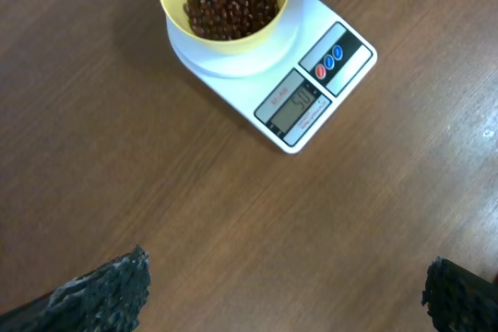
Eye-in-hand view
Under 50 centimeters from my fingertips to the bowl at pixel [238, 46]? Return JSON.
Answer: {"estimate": true}
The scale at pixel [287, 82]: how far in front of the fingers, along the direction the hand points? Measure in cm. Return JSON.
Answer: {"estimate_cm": 25.5}
